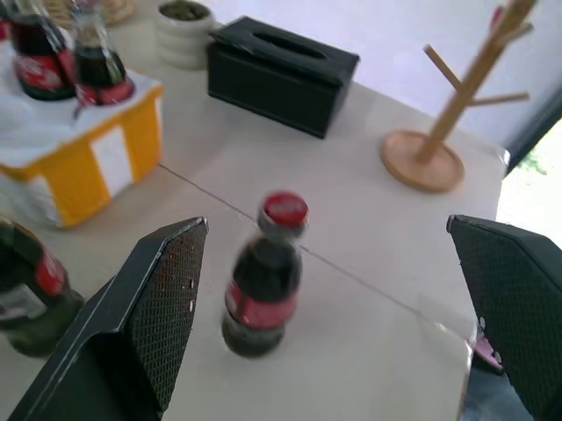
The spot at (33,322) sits 24.0 cm from the camera.
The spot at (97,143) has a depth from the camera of 32.0 cm.
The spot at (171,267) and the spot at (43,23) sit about 37.4 cm from each other.
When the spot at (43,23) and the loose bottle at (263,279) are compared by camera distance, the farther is the spot at (43,23).
